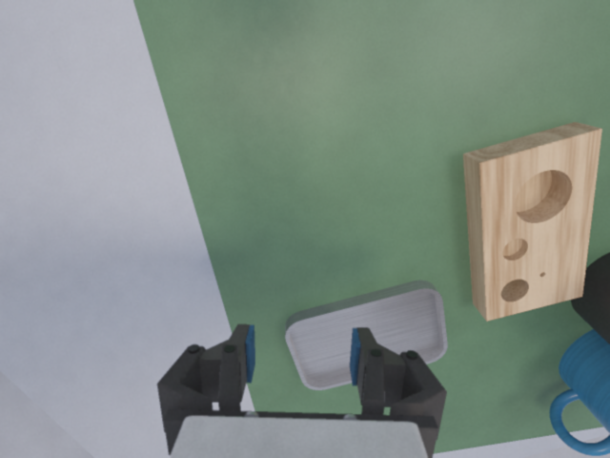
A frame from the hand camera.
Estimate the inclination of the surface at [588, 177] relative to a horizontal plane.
About 0 degrees
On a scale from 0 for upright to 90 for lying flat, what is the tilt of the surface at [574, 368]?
About 0 degrees
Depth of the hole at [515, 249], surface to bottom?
About 0.7cm
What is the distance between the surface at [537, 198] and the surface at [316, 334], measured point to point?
About 20.1cm
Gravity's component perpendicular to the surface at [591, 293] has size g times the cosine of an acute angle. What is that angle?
About 87 degrees
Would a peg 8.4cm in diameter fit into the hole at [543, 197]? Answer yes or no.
No
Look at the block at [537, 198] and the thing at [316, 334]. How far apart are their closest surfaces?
About 2.9cm
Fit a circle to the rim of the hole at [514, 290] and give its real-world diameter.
About 2.2cm
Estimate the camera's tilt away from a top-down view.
About 27 degrees
